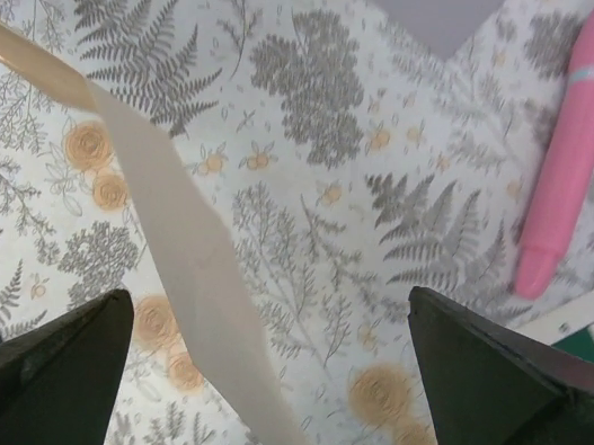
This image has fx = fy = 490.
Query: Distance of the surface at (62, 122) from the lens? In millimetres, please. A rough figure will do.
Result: Around 375mm.
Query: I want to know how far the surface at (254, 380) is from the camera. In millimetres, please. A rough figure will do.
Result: Around 351mm.
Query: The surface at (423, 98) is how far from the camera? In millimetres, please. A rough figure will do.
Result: Around 397mm.
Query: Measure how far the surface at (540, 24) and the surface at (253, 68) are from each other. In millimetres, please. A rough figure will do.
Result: Around 240mm.
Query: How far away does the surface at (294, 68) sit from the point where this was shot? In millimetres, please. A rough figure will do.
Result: Around 395mm.
